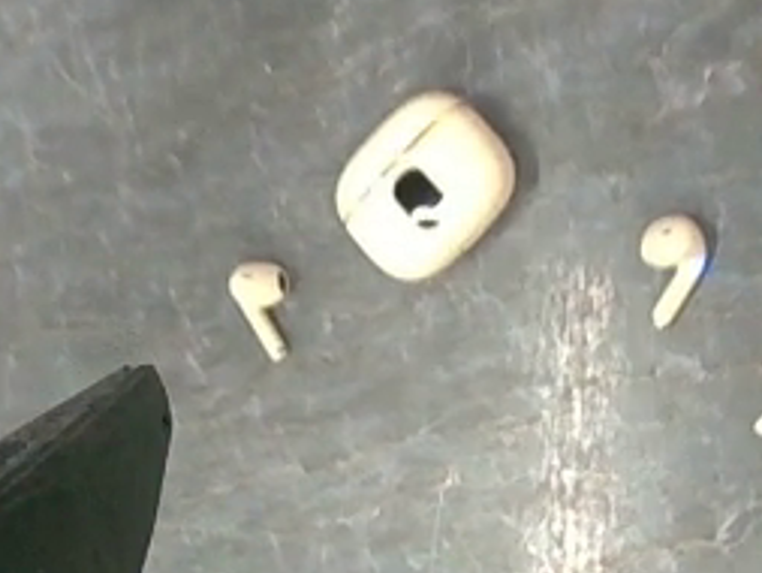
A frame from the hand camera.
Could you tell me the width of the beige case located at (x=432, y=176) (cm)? 5.2 cm.
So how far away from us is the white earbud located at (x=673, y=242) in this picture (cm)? 32.9 cm.
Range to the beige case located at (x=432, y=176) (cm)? 34.4 cm.
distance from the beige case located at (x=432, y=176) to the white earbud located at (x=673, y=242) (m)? 0.072 m.
